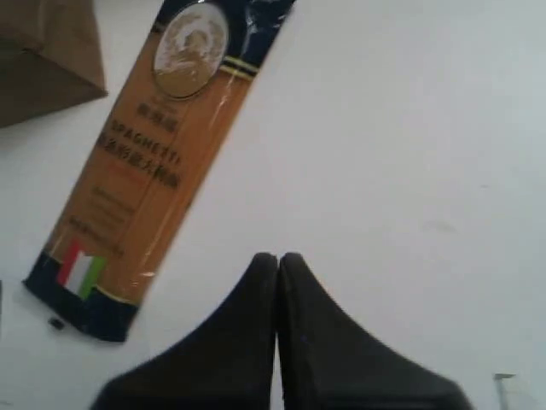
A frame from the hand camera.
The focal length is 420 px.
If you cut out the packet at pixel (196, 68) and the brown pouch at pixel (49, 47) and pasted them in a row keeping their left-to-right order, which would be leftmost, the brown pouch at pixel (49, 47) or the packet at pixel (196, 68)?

the brown pouch

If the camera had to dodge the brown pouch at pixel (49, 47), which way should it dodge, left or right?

right

